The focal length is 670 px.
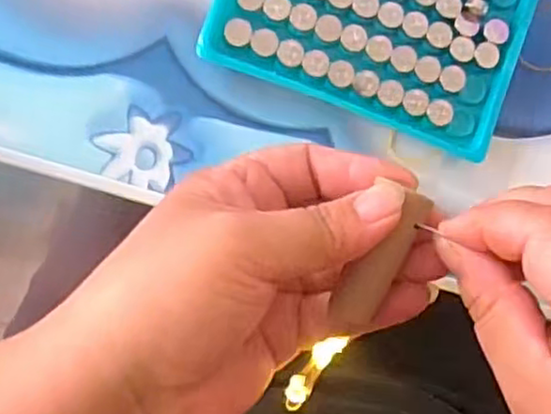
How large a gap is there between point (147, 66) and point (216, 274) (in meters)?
0.124

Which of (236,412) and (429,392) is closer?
(236,412)

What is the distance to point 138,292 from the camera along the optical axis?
0.195 meters

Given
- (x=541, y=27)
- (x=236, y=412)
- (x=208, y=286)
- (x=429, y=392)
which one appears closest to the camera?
(x=208, y=286)

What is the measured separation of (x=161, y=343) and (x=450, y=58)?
0.578ft

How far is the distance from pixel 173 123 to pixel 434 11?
0.400ft

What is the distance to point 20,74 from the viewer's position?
0.930ft

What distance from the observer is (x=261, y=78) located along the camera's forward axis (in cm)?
28.4

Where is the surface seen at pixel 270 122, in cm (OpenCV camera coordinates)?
(-0.1, -3.6, 28.9)

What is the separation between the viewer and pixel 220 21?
280 millimetres

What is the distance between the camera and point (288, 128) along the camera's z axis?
11.44 inches

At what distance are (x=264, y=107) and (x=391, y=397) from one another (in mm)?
131

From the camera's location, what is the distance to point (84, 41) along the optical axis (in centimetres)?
28.2

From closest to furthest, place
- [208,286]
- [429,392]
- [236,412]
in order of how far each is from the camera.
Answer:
[208,286] < [236,412] < [429,392]

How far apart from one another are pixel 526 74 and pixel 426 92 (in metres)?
0.055

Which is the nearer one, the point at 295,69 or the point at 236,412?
the point at 236,412

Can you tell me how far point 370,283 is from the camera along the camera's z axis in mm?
226

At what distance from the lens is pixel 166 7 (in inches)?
11.26

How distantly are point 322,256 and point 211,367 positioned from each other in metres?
0.048

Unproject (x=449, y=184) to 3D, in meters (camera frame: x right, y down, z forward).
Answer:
(0.078, -0.010, 0.297)

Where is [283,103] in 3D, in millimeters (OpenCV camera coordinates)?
(4, -44, 287)

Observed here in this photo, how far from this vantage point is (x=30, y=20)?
28.1 centimetres

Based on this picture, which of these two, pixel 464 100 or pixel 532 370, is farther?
pixel 464 100
